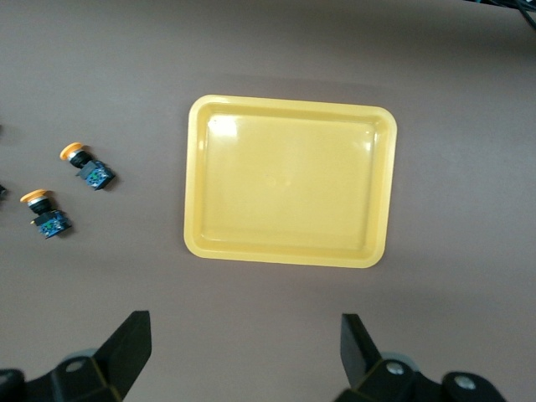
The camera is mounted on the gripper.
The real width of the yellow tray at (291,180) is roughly 34.1 centimeters.
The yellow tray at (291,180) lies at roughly 55.4 centimeters from the camera.
